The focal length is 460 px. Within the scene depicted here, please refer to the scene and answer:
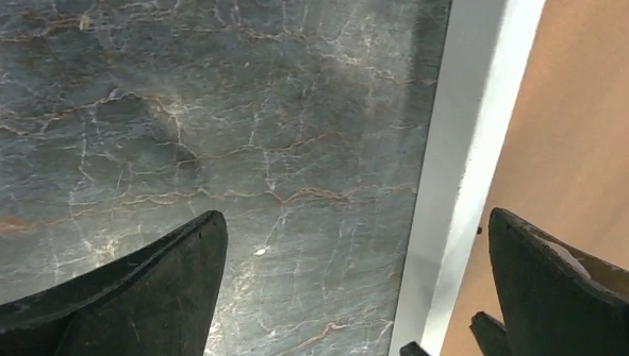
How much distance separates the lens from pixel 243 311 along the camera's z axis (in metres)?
0.208

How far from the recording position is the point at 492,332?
8.81 inches

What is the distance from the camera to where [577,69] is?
0.192 metres

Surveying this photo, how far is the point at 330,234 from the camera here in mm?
204

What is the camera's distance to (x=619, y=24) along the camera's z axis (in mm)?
187

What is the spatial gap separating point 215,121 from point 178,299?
0.189 ft

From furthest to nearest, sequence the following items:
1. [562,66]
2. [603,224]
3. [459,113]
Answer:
[603,224] → [562,66] → [459,113]

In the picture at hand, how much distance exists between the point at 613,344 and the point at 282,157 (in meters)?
0.118

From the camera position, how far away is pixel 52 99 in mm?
124

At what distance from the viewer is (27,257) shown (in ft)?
0.486

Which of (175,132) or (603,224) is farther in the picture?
(603,224)

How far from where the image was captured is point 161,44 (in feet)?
0.416

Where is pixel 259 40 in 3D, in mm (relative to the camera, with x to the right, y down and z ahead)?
(-16, -41, 137)

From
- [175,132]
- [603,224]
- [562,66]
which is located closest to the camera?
[175,132]

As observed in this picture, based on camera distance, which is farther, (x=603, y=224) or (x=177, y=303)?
(x=603, y=224)

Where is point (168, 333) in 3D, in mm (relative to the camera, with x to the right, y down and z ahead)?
(-32, 35, 108)

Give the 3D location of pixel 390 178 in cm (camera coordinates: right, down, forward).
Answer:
(3.3, 0.0, 19.9)

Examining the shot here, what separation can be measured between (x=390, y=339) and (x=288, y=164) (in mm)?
170

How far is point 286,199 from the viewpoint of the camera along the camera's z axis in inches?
7.07

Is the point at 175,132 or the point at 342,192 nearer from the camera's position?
the point at 175,132

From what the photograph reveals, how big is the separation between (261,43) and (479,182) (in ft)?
0.335

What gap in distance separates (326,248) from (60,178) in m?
0.109

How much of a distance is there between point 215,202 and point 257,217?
19 mm
